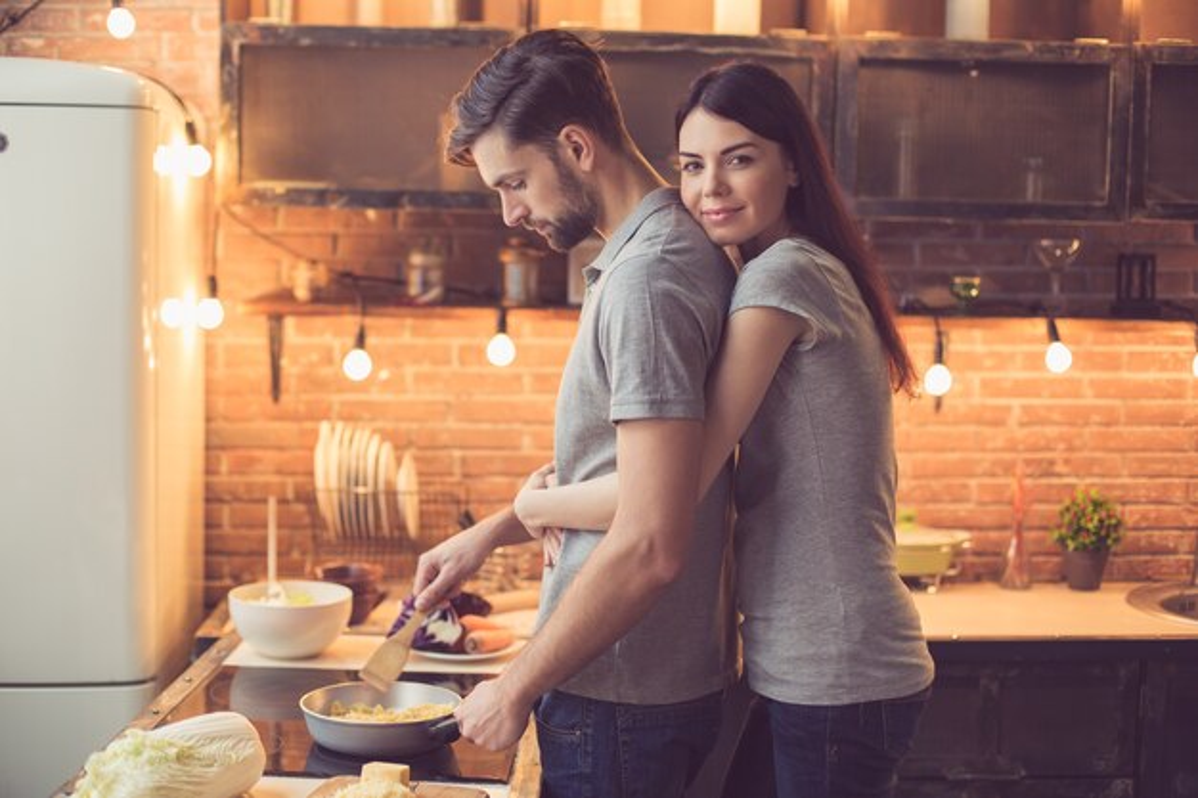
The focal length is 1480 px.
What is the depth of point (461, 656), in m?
2.908
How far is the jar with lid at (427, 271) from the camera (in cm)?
365.0
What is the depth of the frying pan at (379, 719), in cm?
218.4
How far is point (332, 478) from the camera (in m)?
3.654
